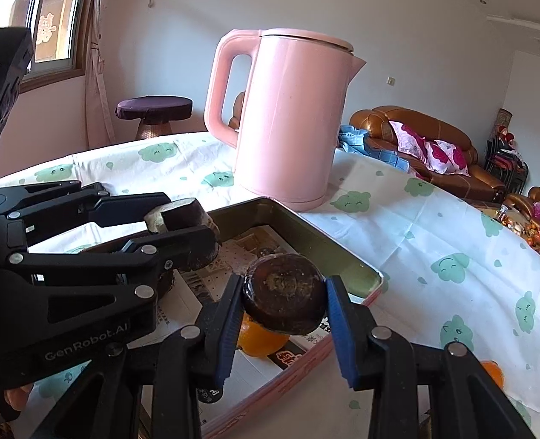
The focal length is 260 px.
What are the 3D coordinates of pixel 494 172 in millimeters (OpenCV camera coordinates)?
(3206, -662, 2674)

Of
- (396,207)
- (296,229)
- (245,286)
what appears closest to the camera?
(245,286)

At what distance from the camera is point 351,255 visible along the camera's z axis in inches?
8.29

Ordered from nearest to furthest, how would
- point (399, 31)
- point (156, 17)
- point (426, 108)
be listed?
point (156, 17) < point (399, 31) < point (426, 108)

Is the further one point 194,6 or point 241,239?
point 194,6

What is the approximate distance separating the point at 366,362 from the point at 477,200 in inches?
121.51

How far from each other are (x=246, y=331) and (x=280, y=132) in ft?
0.74

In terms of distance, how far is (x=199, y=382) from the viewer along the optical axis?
0.211ft

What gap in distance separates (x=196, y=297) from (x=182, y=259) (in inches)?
3.59

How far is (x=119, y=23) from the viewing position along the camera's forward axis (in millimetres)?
1512

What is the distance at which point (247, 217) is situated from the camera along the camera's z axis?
0.27 m

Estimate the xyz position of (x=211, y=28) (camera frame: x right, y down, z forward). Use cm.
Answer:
(-52.9, -164.5, 178.7)

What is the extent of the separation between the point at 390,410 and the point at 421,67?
3343mm

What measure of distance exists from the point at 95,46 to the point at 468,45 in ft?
13.80

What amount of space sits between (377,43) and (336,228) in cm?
273.9

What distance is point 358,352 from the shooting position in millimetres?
68

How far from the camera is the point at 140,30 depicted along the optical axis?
162.3 centimetres

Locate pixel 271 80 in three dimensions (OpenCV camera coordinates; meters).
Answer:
(0.000, -0.162, 0.274)

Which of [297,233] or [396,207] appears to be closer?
[297,233]

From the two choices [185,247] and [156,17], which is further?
[156,17]

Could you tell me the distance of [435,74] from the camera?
234.1cm

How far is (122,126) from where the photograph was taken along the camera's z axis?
1967mm

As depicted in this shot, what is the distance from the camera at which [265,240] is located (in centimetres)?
27.2
